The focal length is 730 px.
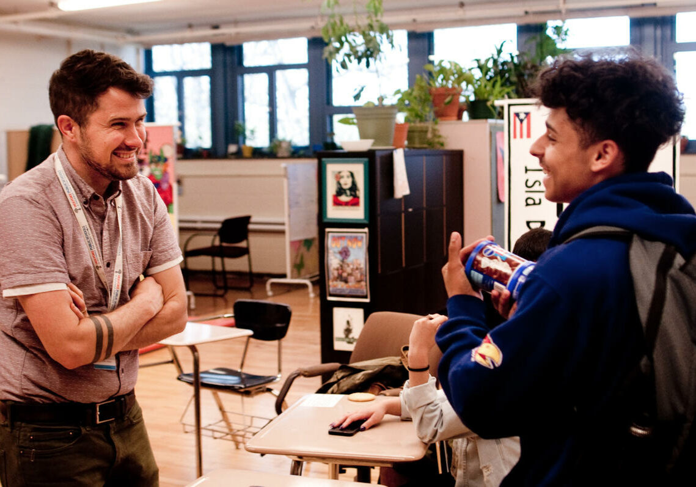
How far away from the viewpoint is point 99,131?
1725mm

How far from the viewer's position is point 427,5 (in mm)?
9430

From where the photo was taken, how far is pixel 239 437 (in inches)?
172

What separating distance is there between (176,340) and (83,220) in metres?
1.98

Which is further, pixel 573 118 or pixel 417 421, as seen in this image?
pixel 417 421

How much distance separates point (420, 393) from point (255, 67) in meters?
9.22

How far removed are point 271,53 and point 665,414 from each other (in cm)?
1016

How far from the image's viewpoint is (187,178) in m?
11.0

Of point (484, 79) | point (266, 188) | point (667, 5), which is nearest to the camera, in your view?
point (484, 79)

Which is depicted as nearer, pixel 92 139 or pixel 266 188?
pixel 92 139

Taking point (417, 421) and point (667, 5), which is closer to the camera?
point (417, 421)

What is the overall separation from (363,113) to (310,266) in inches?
175

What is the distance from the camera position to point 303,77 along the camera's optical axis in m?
10.4

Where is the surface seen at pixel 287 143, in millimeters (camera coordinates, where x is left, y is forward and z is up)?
(849, 10312, 1398)

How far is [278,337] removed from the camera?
4121 millimetres

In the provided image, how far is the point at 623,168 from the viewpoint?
1152mm

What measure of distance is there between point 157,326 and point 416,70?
8464 millimetres

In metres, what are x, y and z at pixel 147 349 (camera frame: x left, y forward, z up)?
(1.73, 6.33, -0.91)

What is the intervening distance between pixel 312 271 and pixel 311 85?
2.66m

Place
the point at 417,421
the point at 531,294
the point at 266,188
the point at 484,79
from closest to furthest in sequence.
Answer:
the point at 531,294 → the point at 417,421 → the point at 484,79 → the point at 266,188

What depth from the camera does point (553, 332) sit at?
1.06 metres

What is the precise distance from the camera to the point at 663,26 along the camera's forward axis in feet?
28.8

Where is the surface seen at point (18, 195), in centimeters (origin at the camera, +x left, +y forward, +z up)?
(73, 163, 11)
